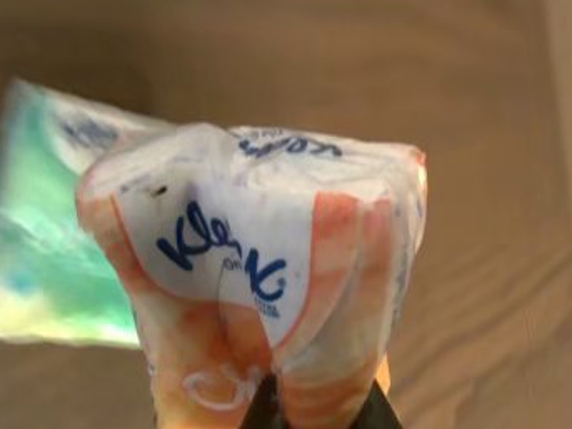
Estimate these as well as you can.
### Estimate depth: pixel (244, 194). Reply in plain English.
I'd estimate 7.7cm.

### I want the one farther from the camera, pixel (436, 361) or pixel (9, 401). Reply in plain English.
That would be pixel (436, 361).

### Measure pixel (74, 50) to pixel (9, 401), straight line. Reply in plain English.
Close to 12.5cm.

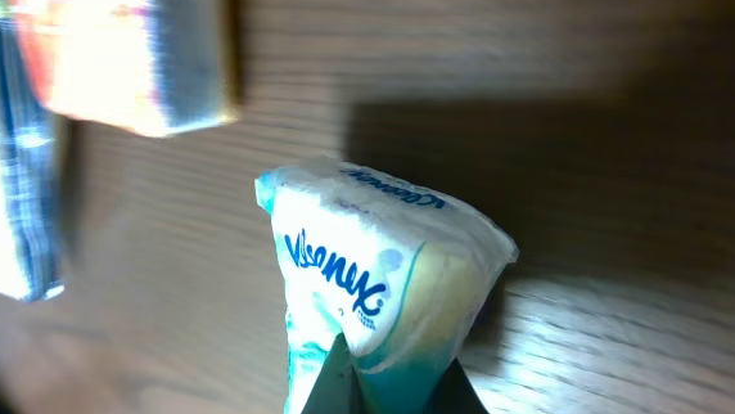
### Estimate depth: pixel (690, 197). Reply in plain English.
I'd estimate 7.5cm.

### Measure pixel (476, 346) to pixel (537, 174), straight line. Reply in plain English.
Close to 5.0cm.

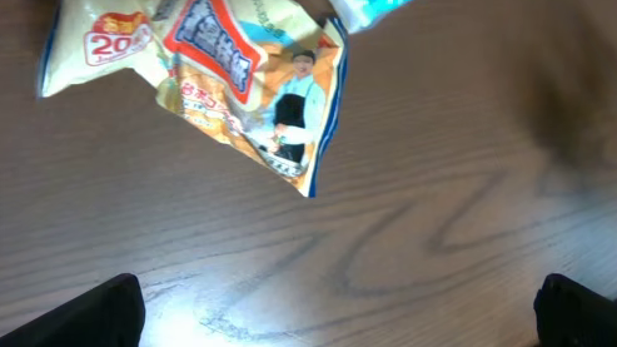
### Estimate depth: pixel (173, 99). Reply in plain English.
I'd estimate 23.9cm.

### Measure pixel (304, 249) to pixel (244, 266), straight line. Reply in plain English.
Close to 4.6cm.

